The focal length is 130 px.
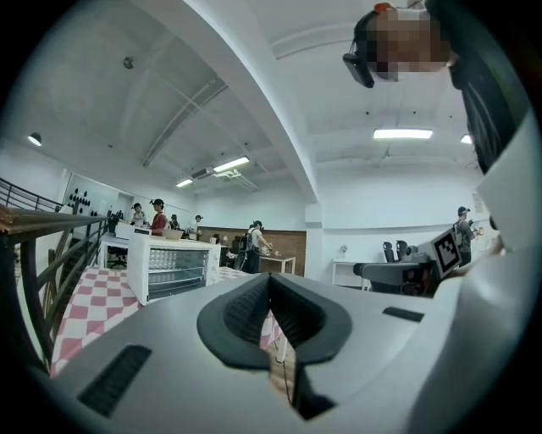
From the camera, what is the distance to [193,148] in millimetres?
3331

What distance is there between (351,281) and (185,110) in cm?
553.2

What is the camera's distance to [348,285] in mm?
2638

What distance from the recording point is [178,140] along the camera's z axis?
9.574 feet

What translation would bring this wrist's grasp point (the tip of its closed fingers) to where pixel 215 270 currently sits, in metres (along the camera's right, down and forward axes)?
(-0.314, 0.279, 0.558)

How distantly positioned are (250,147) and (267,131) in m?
2.25

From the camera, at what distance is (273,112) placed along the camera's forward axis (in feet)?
3.19

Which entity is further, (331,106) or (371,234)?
(371,234)

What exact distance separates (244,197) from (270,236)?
178.8 cm

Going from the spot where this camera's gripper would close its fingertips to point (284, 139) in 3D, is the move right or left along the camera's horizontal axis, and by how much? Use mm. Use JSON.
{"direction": "right", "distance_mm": 164}

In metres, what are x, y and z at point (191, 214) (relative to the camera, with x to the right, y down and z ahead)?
(-3.830, 0.085, 5.814)

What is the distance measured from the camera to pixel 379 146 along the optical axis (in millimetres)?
2318

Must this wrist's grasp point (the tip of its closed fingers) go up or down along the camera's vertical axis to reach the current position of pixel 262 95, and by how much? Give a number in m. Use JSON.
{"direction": "up", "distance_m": 1.006}

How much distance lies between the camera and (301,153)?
5.862 feet

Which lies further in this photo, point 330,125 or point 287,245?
point 287,245

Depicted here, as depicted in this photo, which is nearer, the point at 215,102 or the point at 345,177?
the point at 215,102

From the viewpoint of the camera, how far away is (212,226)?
198.84 inches

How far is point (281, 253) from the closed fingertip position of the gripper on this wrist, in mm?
3688

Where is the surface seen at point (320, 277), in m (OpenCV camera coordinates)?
(1.325, 1.650, 2.933)

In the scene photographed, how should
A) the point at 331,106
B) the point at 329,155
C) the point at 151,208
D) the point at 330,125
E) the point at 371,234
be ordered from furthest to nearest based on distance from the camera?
the point at 151,208 → the point at 329,155 → the point at 371,234 → the point at 330,125 → the point at 331,106

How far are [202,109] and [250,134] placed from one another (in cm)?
126.4

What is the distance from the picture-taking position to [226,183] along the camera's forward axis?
496.7 centimetres

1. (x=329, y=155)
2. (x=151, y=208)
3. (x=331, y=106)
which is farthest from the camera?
(x=151, y=208)

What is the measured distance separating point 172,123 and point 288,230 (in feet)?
13.85

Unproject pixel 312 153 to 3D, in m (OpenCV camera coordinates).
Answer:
(1.027, -1.428, 2.780)

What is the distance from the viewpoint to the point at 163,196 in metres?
4.71

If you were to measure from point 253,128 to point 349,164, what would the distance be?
107.43 inches
